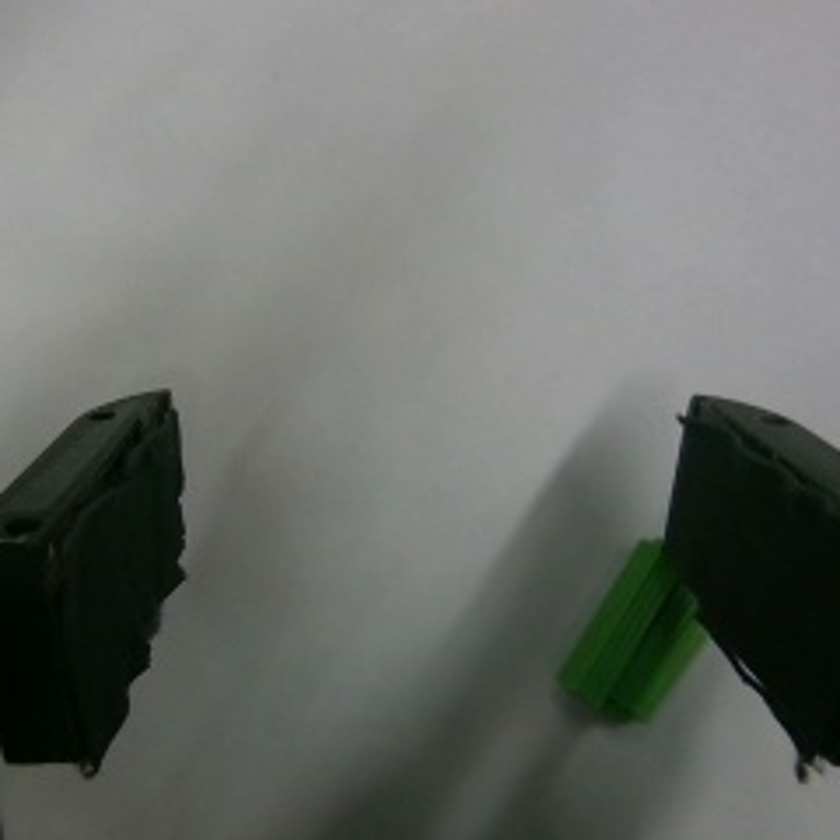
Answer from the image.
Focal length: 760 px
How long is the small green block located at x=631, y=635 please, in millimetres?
22 millimetres.
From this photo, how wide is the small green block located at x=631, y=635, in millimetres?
14 millimetres.
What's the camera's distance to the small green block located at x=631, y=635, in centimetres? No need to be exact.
11 centimetres.
